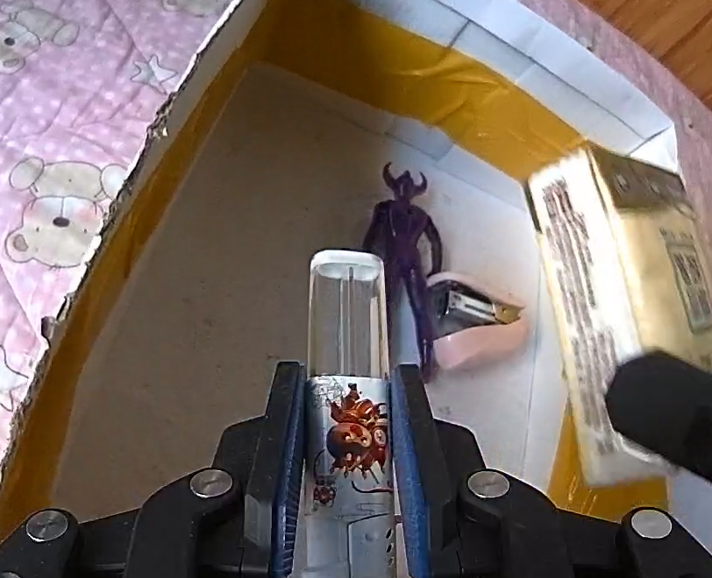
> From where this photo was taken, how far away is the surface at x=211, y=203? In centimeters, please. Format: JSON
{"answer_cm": 25.2}
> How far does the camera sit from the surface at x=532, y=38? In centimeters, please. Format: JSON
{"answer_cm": 23.1}
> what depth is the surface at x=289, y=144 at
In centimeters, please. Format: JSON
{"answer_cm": 28.2}
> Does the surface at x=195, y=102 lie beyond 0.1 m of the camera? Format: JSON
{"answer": true}
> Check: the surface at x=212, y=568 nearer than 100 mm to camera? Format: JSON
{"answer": true}
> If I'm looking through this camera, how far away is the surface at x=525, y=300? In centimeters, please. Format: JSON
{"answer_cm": 31.5}
